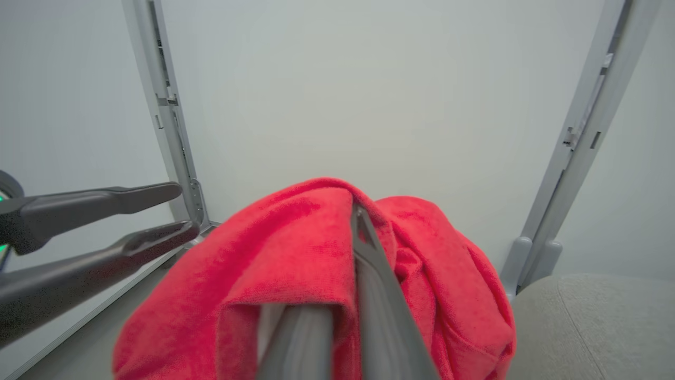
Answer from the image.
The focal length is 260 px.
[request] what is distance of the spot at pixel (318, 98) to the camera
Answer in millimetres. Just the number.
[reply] 617
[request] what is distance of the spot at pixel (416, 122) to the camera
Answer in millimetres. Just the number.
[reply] 577
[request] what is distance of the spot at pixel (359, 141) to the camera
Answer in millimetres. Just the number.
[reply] 632
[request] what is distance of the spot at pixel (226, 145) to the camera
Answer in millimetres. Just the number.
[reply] 754
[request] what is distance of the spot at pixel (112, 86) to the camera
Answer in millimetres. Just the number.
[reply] 537
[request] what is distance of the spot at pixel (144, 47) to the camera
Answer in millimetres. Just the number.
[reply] 593
